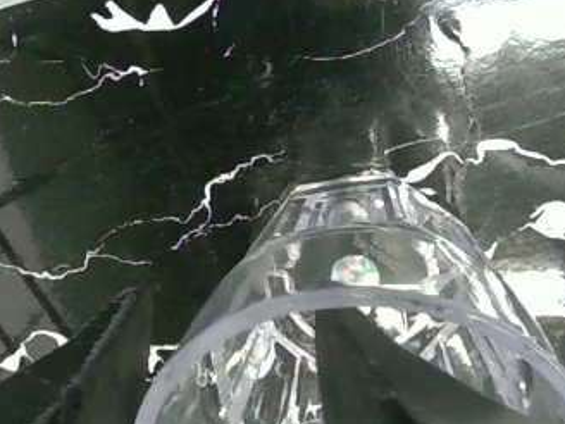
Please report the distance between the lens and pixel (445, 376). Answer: I'd say 9.8 centimeters.
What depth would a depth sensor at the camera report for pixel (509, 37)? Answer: About 17.4 centimeters from the camera.
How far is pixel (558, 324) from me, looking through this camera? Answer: Somewhere near 20.0 centimeters.
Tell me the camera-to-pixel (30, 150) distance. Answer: The camera is 19.8 centimeters from pixel (30, 150).
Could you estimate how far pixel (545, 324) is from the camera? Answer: Its depth is about 20.0 centimeters.
